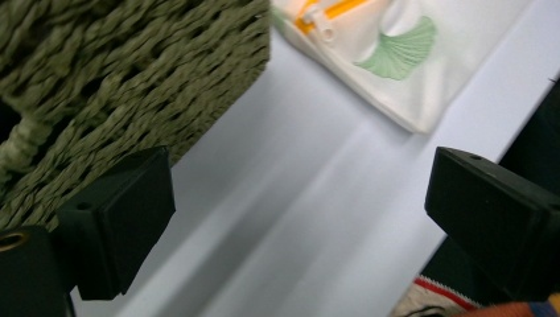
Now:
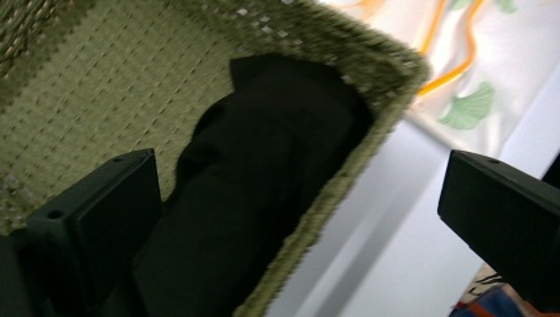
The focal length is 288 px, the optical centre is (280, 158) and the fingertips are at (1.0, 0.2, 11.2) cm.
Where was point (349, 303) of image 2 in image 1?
out of view
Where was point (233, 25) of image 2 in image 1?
out of view
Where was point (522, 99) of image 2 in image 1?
[478, 49]
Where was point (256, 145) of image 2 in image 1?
out of view
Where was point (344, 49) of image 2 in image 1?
out of view
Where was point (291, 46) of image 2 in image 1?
out of view
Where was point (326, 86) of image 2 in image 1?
out of view
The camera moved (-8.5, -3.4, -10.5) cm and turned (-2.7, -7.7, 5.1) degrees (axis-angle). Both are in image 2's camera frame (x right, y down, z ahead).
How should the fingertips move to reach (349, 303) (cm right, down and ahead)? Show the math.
In image 1: out of view, so can't triangulate
Depth ≈ 24.1 cm
Right of the camera = (x − centre x) × depth ÷ focal length = (349 − 280) × 24.1 ÷ 288 = 5.8 cm
Down from the camera = (y − centre y) × depth ÷ focal length = (303 − 158) × 24.1 ÷ 288 = 12.1 cm
From the fingertips = (right, down, depth) − fingertips = (5.8, 12.1, 24.1) − (1.0, 0.2, 11.2) = (4.8, 11.9, 12.9) cm
If I closed now, would that point be between the fingertips? no
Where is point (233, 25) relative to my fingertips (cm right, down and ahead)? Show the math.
In image 1: out of view, so can't triangulate
Depth ≈ 27.8 cm
Right of the camera = (x − centre x) × depth ÷ focal length = (233 − 280) × 27.8 ÷ 288 = -4.5 cm
Down from the camera = (y − centre y) × depth ÷ focal length = (25 − 158) × 27.8 ÷ 288 = -12.8 cm
From the fingertips = (right, down, depth) − fingertips = (-4.5, -12.8, 27.8) − (1.0, 0.2, 11.2) = (-5.5, -13.0, 16.6) cm
If I closed now, would that point be between the fingertips? no
